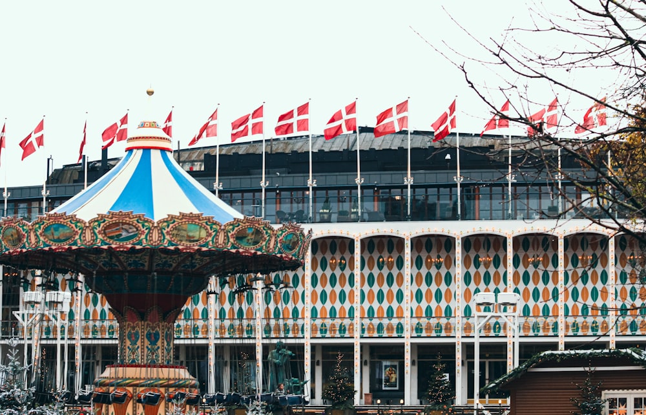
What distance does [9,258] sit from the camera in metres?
31.9

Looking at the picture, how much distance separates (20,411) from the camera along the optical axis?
30766 mm

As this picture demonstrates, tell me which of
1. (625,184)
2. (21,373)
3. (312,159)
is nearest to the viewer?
(625,184)

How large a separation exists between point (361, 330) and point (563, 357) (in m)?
24.1

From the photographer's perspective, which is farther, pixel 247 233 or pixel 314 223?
pixel 314 223

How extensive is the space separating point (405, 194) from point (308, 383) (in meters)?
9.92

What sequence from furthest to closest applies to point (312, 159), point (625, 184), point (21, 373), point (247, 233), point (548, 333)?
point (312, 159) > point (548, 333) > point (21, 373) > point (247, 233) > point (625, 184)

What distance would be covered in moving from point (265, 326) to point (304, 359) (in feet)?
11.0

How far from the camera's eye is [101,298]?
201 feet

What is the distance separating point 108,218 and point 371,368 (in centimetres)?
3196

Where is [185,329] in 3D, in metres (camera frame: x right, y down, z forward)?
(-6.50, 5.77, 58.09)

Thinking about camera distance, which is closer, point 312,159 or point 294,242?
point 294,242

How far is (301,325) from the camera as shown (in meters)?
57.9

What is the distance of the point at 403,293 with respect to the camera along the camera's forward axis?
58.2 meters

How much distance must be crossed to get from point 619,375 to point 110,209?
14.5 metres

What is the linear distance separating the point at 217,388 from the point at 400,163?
16.3 meters

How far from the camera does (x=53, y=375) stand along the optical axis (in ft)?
196

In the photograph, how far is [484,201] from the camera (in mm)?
56750

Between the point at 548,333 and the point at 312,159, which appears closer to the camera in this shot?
the point at 548,333

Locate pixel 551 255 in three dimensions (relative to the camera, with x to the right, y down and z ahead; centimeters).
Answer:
(1062, 224, 5731)

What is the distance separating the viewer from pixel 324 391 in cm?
5234

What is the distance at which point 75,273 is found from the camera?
3469 cm

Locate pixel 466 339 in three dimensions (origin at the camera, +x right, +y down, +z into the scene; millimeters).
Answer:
(6454, 5929, 55594)
